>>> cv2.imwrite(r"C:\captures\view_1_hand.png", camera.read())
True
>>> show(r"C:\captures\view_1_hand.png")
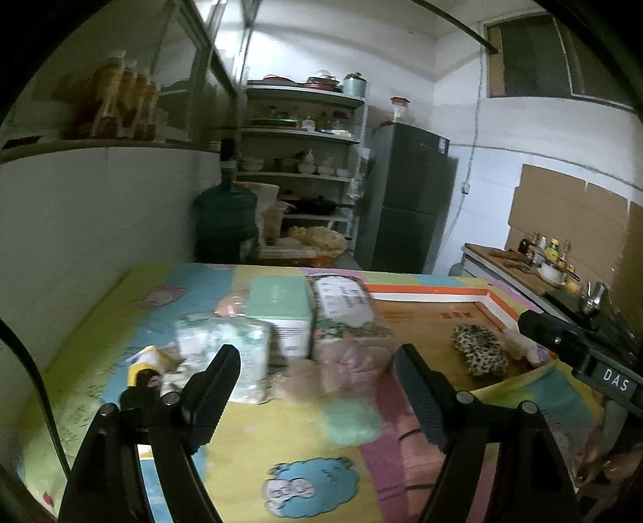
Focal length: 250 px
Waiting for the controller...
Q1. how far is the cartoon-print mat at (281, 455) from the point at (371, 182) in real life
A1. 220.8 centimeters

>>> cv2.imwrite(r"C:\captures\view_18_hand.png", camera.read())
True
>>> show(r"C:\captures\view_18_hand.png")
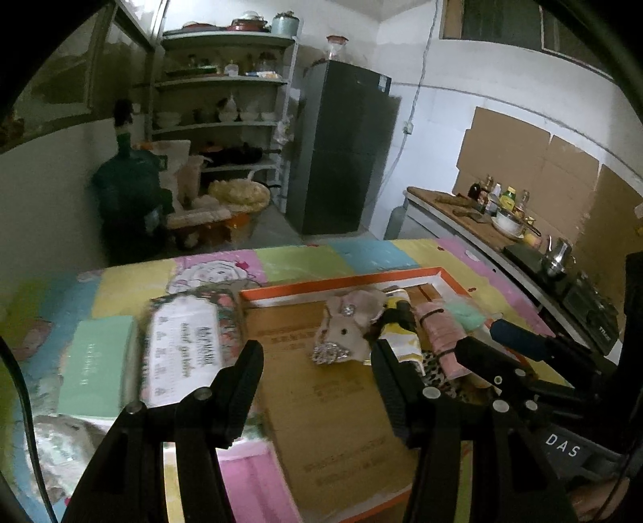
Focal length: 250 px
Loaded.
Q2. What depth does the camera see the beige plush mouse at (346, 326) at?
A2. 22.0 centimeters

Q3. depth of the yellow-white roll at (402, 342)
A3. 21.7 centimeters

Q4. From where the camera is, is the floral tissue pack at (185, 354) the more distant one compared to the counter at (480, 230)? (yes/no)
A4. No

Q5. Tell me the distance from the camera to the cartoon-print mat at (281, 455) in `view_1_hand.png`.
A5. 16.6 centimeters

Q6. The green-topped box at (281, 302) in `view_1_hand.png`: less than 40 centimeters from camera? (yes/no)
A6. Yes

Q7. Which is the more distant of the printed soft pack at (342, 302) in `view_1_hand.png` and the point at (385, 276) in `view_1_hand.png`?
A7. The point at (385, 276) in `view_1_hand.png`

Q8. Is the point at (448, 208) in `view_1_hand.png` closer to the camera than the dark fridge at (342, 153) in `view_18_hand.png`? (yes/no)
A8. No

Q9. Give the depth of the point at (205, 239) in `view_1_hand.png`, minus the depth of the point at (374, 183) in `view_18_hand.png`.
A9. -114.1 centimeters

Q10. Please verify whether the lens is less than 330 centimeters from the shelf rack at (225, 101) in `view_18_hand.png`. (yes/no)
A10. Yes

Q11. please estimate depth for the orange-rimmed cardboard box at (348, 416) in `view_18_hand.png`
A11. 18.7 centimeters

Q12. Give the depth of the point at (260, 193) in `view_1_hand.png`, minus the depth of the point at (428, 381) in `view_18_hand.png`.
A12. 107.0 centimeters

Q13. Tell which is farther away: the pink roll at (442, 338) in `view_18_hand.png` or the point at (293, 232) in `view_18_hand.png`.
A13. The point at (293, 232) in `view_18_hand.png`

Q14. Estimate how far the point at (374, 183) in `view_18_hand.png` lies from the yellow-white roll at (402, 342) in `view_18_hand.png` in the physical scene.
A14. 214.3 centimeters

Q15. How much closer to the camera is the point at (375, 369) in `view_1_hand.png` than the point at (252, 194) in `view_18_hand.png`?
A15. 87.4 centimeters

